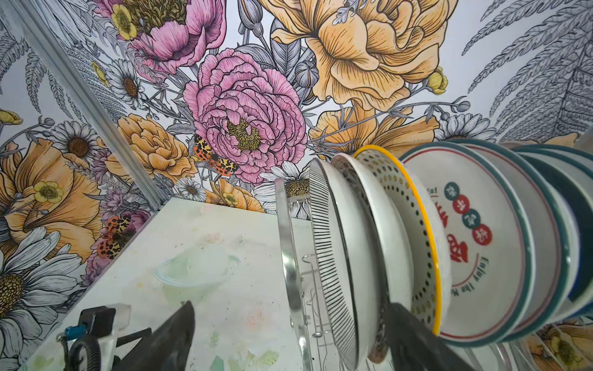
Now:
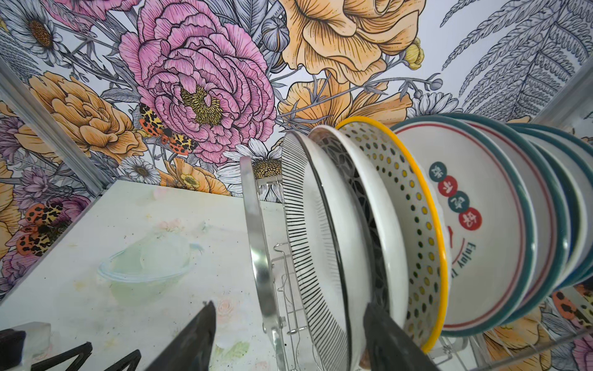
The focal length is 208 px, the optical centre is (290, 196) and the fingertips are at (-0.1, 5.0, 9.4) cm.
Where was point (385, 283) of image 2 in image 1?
[387, 286]
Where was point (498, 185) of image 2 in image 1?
[503, 204]
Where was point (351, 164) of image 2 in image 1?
[362, 186]
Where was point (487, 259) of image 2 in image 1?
[498, 273]
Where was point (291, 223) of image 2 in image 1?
[318, 237]
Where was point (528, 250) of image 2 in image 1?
[527, 267]
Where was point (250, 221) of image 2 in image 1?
[282, 231]
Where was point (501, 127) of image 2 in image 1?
[503, 151]
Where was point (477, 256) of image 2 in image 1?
[490, 270]
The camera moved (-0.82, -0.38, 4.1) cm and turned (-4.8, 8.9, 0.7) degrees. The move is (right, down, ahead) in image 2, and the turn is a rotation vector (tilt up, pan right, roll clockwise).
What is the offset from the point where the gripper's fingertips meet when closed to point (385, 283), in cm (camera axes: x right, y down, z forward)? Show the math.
Match in image 1: (387, 286)
Lens distortion: small
With the camera's turn undone = (387, 286) rotated by (4.8, -8.9, -0.7) degrees = (349, 261)
Parallax in x = 349 − 385 = -36 px
Pixels from centre = 349 − 290 = 59 px
Depth = (focal length × move right − pixels from centre × move ahead) ÷ parallax = (208 × (-0.82) − 59 × 4.1) ÷ (-36) = (-170.56 − 241.9) ÷ (-36) = -412.46 ÷ (-36) = 11.5 cm
Right of the camera ≈ 5.3 cm
Down from the camera ≈ 4.5 cm
From the fingertips = (right, down, depth) − fingertips = (5.3, 4.5, 11.5) − (-0.1, 5.0, 9.4) = (5.4, -0.5, 2.1) cm
Between the fingers? no
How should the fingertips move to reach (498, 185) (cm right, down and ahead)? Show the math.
Match in image 1: (503, 204)
Lens distortion: small
With the camera's turn undone = (503, 204) rotated by (4.8, -8.9, -0.7) degrees = (446, 185)
Parallax in x = 446 − 498 = -52 px
Pixels from centre = 446 − 290 = 156 px
Depth = (focal length × move right − pixels from centre × move ahead) ÷ parallax = (208 × (-0.82) − 156 × 4.1) ÷ (-52) = (-170.56 − 639.6) ÷ (-52) = -810.16 ÷ (-52) = 15.6 cm
Right of the camera = (x − centre x) × depth ÷ focal length = (498 − 290) × 15.6 ÷ 208 = 15.6 cm
Down from the camera = (y − centre y) × depth ÷ focal length = (185 − 196) × 15.6 ÷ 208 = -0.8 cm
From the fingertips = (right, down, depth) − fingertips = (15.6, -0.8, 15.6) − (-0.1, 5.0, 9.4) = (15.7, -5.8, 6.2) cm
Between the fingers? no
